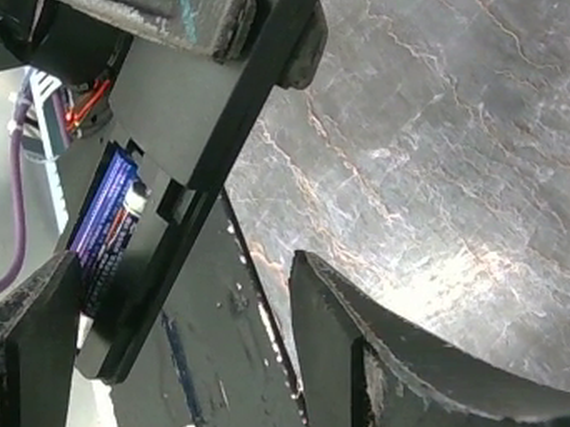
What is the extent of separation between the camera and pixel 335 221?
322 mm

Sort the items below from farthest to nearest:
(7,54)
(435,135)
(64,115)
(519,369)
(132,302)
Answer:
(64,115) → (7,54) → (435,135) → (519,369) → (132,302)

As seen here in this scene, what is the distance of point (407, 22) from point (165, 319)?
0.20m

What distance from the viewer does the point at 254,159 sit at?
0.35m

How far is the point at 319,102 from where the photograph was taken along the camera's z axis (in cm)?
34.1

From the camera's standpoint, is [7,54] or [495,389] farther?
[7,54]

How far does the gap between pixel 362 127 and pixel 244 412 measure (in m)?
0.15

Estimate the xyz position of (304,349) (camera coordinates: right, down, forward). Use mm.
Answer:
(3, 27, 131)

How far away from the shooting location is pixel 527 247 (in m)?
0.27

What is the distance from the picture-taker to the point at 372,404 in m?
0.09

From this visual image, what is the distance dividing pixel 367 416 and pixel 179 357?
27.9cm

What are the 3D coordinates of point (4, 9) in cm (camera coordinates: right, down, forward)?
(-14.5, -10.6, 31.7)

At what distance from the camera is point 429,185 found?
0.30 metres

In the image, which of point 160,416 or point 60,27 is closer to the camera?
point 160,416

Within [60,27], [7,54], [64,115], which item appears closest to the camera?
[7,54]

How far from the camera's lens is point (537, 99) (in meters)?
0.28

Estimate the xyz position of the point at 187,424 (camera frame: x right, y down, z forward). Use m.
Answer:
(-0.051, 0.110, 0.340)

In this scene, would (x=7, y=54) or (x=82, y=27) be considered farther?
(x=82, y=27)

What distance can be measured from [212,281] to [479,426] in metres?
0.30

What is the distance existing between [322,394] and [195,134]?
2.05 inches

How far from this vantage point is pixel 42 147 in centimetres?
46.4

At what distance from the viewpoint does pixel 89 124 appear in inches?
16.62

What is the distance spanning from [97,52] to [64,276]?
31.0cm
